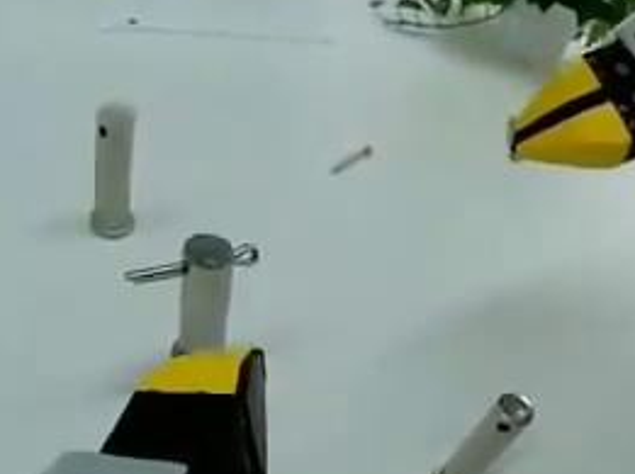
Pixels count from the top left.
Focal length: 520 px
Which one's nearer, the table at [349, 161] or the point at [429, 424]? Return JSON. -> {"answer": "point at [429, 424]"}
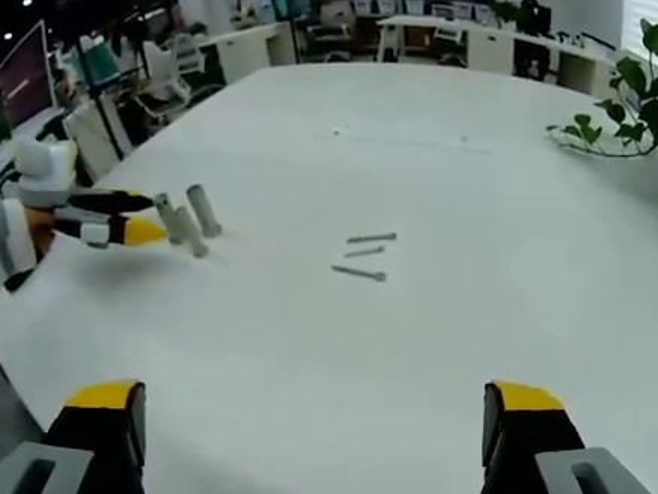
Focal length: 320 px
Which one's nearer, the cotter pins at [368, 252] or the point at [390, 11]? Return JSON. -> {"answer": "cotter pins at [368, 252]"}
